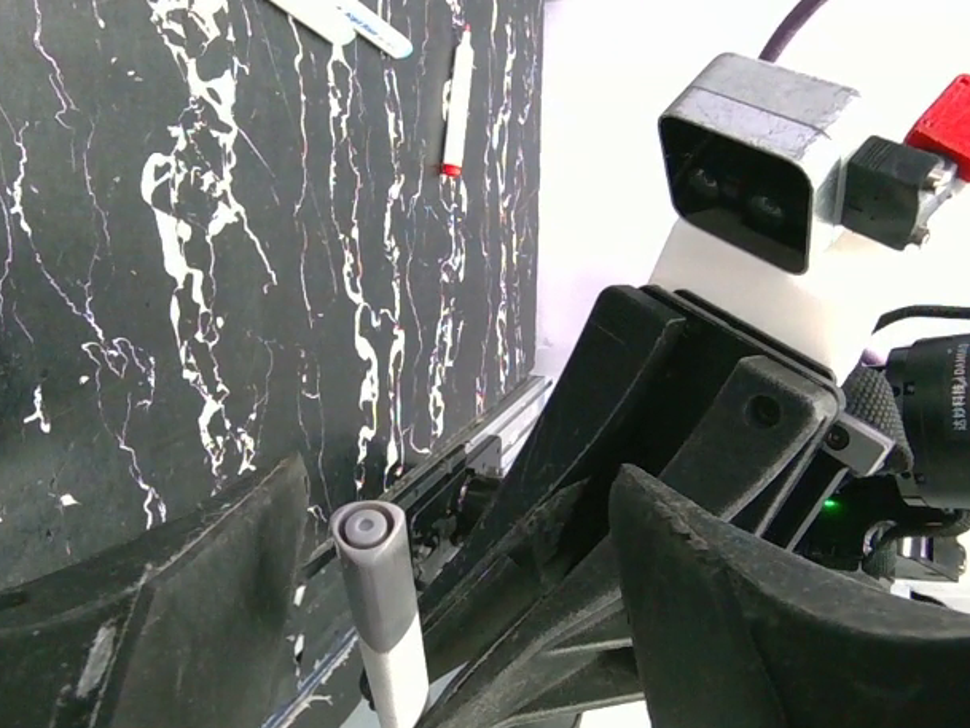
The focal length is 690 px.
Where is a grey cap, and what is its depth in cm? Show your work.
Position in the image: (368, 529)
Edge pixels: (344, 583), (410, 567)
Apparent size = √((410 - 344)² + (583 - 567)²) = 68 px
Actual size ≈ 1.1 cm
Distance from the camera = focal length · actual size / apparent size = 690 · 1.1 / 68 = 11.2 cm
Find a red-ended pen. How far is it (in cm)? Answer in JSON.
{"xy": [462, 70], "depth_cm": 51.1}
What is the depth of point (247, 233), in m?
0.314
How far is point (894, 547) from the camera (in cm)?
26.9
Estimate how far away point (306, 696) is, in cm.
40.2
